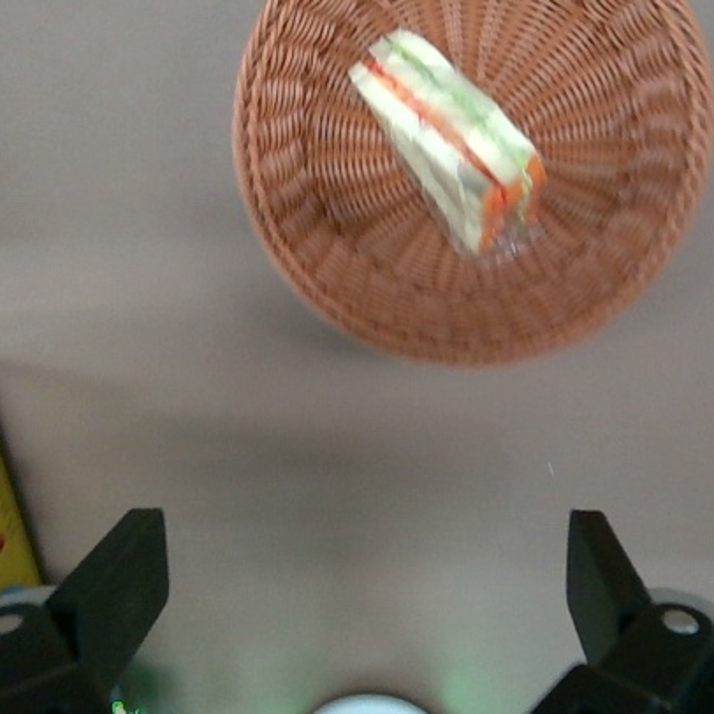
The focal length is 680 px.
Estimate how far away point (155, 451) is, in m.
0.55
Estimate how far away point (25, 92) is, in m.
0.46
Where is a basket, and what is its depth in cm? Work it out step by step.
Position in the image: (549, 2)
Endpoints: (236, 95), (710, 143)
Span in pixels = √((710 − 236)² + (143 − 95)²) = 476 px
True span ≈ 28.8 cm
Distance from the camera = focal length × true span ÷ span in pixels = 680 × 28.8 ÷ 476 = 41.1 cm
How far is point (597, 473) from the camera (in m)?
0.55
